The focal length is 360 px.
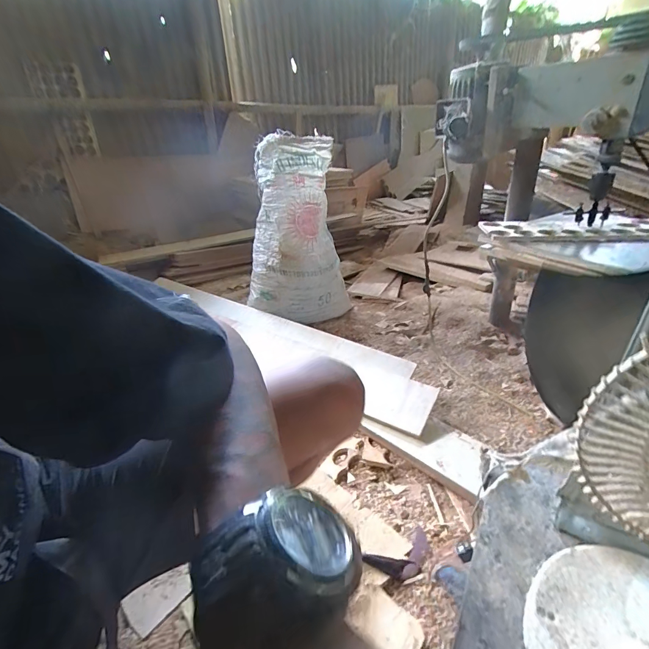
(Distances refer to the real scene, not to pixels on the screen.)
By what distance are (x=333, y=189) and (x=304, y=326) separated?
167.3 centimetres

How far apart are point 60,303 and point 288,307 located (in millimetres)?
1203

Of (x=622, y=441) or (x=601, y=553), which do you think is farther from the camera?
(x=601, y=553)

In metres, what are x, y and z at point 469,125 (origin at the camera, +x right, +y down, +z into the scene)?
(0.451, -0.620, 1.121)

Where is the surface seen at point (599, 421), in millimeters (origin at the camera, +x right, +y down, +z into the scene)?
(186, 65, 243)

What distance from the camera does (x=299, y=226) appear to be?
1.257 meters

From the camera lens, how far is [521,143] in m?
1.107

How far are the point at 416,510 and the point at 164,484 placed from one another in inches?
21.71

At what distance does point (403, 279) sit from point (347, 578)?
1869mm

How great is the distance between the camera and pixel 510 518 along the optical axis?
1.366ft

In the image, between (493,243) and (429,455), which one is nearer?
(429,455)

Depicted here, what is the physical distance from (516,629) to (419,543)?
1.310 feet

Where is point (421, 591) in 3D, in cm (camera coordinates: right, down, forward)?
(16.8, 46.5, 62.5)

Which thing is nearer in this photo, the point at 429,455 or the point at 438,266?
the point at 429,455

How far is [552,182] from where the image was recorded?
7.467 ft

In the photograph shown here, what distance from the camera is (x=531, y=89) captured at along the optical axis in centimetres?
101.3

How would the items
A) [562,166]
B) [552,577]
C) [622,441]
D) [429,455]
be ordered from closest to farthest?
1. [622,441]
2. [552,577]
3. [429,455]
4. [562,166]

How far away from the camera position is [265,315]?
139.7cm

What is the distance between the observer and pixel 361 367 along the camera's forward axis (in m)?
1.087

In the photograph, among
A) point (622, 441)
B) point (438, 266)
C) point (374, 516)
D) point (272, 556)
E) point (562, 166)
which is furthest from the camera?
point (562, 166)

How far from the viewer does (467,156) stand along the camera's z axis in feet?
3.981

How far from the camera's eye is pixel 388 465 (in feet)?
2.809

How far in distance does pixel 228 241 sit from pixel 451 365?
1482 mm
